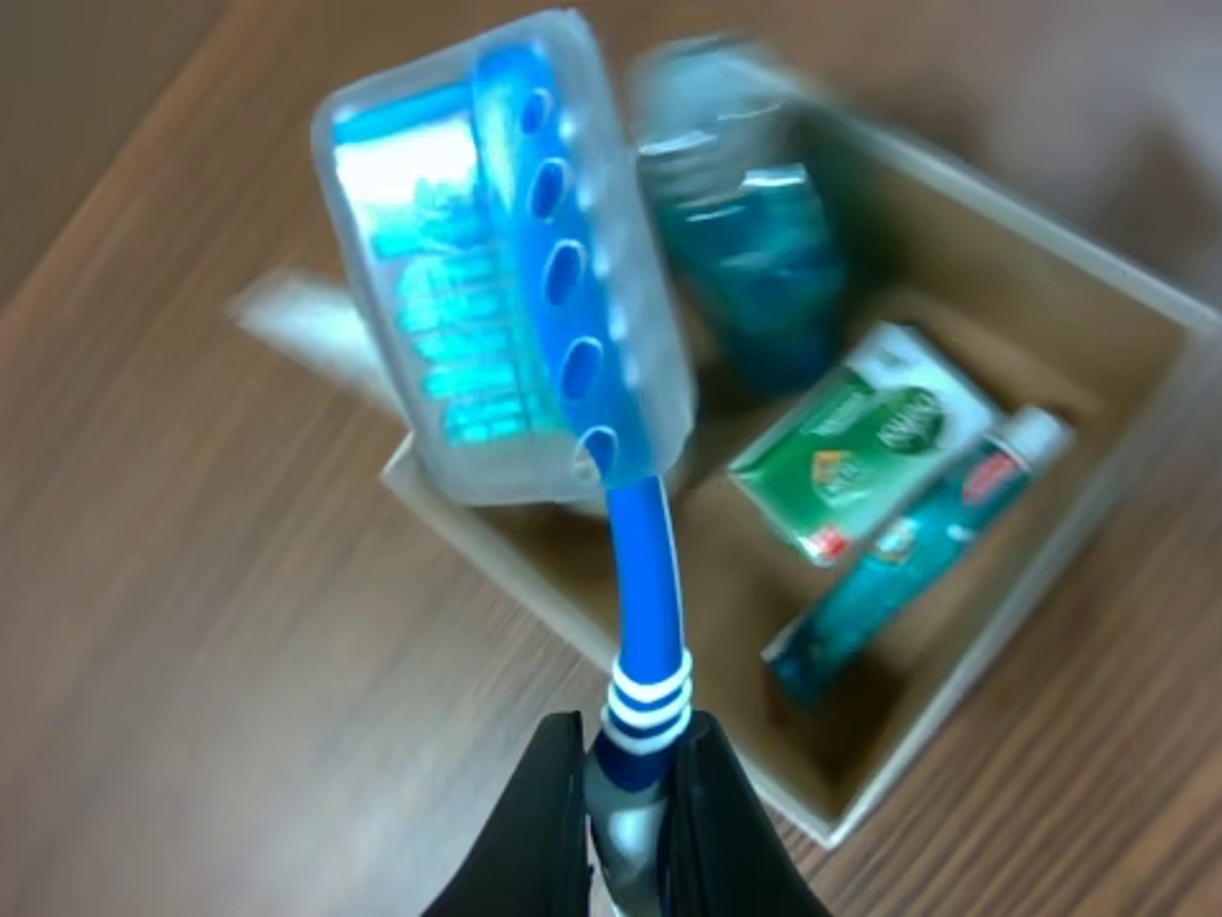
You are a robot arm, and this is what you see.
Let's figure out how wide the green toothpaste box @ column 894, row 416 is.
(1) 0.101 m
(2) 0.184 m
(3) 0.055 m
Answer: (3)
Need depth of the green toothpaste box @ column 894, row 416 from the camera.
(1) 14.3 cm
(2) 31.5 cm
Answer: (2)
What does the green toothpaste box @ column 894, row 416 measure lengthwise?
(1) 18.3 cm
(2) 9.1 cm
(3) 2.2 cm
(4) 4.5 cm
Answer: (2)
